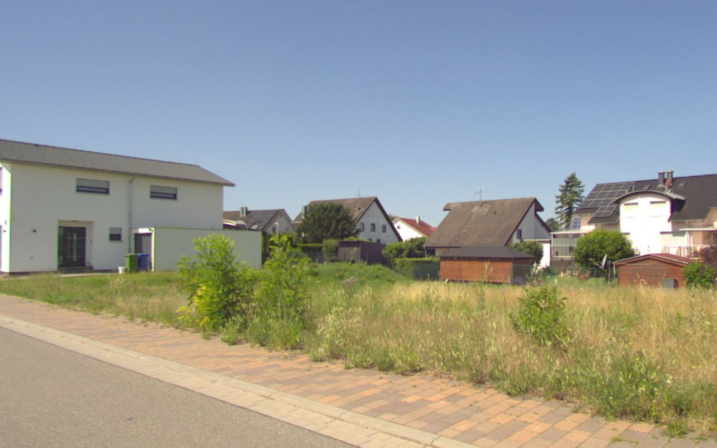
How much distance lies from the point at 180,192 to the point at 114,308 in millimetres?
23068

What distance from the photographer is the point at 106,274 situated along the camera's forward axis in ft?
103

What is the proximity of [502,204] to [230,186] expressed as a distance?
130 ft

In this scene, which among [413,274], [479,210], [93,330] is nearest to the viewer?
[93,330]

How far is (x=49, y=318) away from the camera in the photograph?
39.5 ft

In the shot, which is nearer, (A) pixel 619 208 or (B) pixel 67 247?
(B) pixel 67 247

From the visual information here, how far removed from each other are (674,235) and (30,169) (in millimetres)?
49232

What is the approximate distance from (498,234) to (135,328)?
54.2m

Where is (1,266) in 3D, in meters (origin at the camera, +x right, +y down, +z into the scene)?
(-18.43, 2.17, 29.17)

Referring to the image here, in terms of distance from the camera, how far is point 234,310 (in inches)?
361

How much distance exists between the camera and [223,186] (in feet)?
119

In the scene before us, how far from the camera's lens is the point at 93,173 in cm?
3060

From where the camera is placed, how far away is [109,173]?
31.3 meters

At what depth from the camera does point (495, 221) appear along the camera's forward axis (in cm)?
6306

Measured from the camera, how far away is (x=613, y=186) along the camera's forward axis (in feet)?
186

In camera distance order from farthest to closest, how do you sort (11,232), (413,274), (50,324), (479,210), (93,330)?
(479,210) → (413,274) → (11,232) → (50,324) → (93,330)

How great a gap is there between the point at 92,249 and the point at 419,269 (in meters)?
23.5

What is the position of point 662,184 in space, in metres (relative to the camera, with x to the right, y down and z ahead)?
(31.61, -4.03, 52.01)

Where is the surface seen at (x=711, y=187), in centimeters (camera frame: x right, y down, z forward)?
(3371, -340, 4740)

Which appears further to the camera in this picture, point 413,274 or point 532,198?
point 532,198

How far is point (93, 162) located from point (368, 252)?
20036mm

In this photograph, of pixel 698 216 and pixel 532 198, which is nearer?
pixel 698 216

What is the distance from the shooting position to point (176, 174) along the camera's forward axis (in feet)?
117
